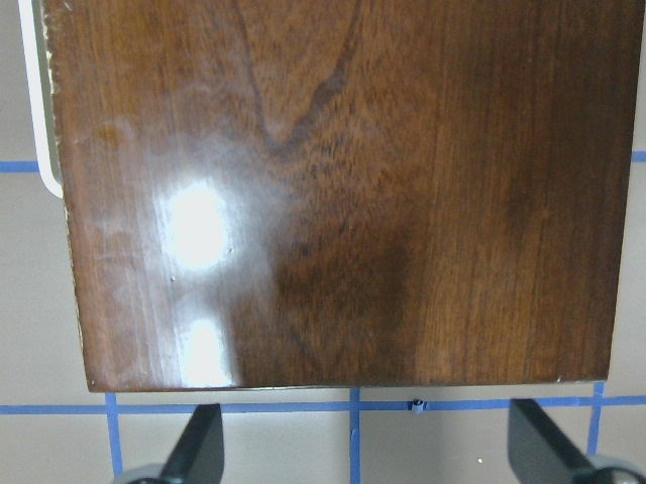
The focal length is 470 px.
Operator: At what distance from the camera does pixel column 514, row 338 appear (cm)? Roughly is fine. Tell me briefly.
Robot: Pixel column 514, row 338 lies at roughly 23 centimeters from the camera.
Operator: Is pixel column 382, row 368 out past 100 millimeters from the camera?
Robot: Yes
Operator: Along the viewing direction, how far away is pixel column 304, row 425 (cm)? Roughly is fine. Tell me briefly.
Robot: Measured from the camera, pixel column 304, row 425 is 47 centimeters away.
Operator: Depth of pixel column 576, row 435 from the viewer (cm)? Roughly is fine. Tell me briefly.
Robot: From where the picture was taken, pixel column 576, row 435 is about 47 centimeters away.
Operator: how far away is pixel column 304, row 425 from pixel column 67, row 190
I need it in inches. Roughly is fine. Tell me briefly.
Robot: Pixel column 67, row 190 and pixel column 304, row 425 are 13 inches apart.
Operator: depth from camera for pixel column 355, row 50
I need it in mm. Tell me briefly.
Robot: From where the picture was taken, pixel column 355, row 50 is about 204 millimeters away.
